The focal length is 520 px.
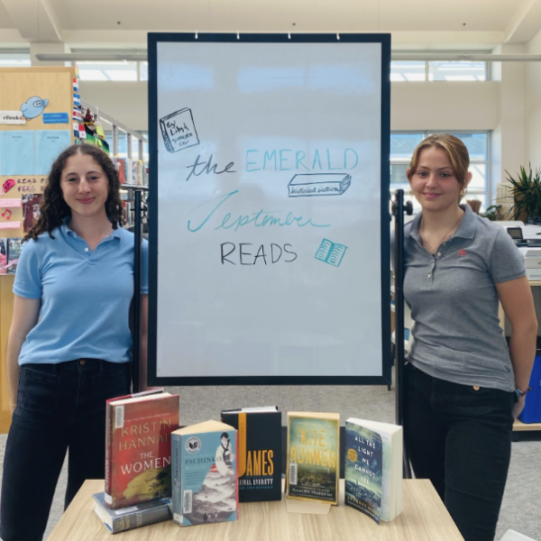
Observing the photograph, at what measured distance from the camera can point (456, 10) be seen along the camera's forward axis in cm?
854

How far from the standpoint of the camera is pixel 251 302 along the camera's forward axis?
1.42m

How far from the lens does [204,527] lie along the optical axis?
3.51 feet

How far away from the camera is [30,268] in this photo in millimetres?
1516

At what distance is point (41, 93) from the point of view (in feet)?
10.4

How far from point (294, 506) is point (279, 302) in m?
0.51

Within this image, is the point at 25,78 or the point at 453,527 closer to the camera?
the point at 453,527

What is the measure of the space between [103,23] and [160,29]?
990 millimetres

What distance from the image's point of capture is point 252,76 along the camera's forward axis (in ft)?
4.59

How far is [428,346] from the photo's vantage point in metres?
1.47

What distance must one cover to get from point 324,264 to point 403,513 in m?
0.63

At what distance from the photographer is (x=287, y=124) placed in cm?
140

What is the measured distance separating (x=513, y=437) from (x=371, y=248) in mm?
2409

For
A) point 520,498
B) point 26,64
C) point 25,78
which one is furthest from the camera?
point 26,64

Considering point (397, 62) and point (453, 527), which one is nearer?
point (453, 527)

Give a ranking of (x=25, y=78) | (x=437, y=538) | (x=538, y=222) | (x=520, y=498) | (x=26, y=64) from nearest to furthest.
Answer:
1. (x=437, y=538)
2. (x=520, y=498)
3. (x=25, y=78)
4. (x=538, y=222)
5. (x=26, y=64)

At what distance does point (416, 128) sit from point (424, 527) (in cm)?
946

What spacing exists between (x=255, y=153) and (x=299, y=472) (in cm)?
81

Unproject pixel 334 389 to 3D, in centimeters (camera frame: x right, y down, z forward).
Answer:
(52, 97, 425)

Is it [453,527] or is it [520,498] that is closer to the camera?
[453,527]

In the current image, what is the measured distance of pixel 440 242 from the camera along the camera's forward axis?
1489 millimetres

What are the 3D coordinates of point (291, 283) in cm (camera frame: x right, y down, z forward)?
(6, 4, 142)

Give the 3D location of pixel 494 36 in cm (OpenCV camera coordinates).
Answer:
(397, -414, 916)
